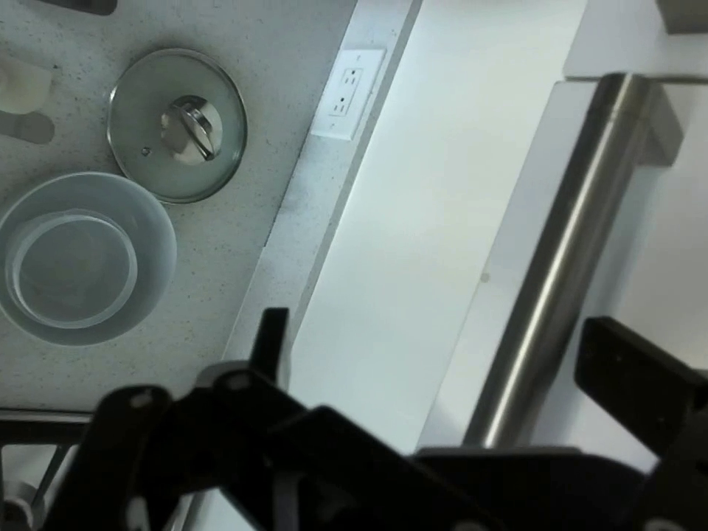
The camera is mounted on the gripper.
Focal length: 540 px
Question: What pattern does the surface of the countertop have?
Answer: The countertop has a fine speckled pattern on a light background.

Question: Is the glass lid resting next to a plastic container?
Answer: Yes, it is.

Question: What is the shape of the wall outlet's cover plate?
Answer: Rectangular

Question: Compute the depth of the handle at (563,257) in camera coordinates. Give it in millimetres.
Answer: 146 millimetres

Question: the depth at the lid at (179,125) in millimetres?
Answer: 606 millimetres

